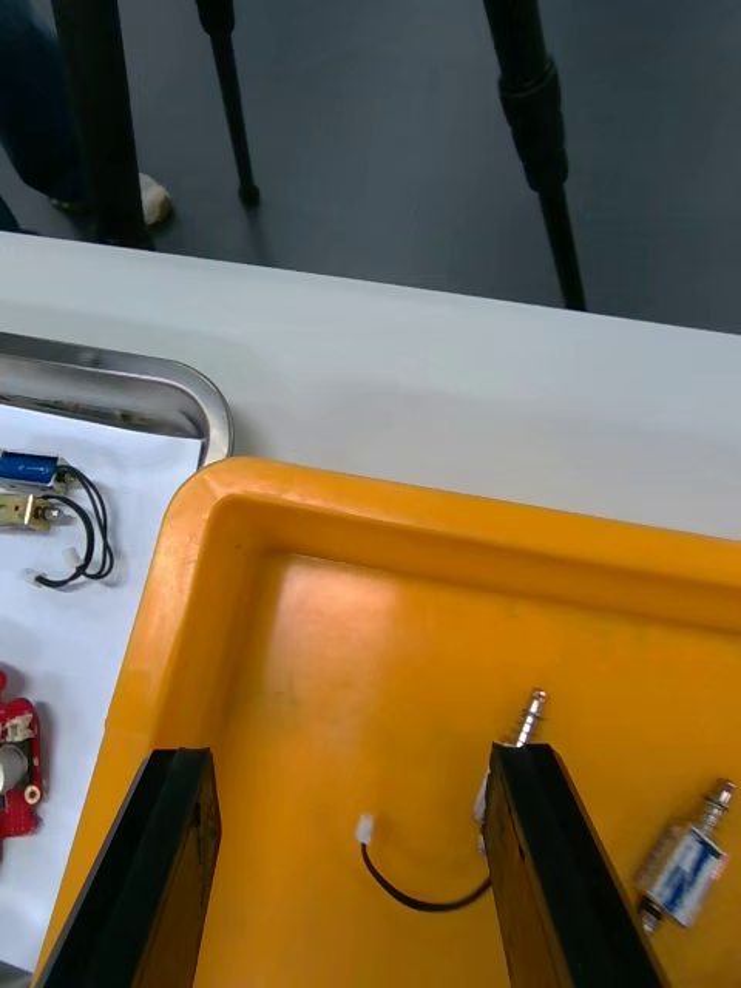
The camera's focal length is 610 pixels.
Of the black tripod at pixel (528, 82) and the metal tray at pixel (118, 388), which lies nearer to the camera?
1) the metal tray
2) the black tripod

1) the metal tray

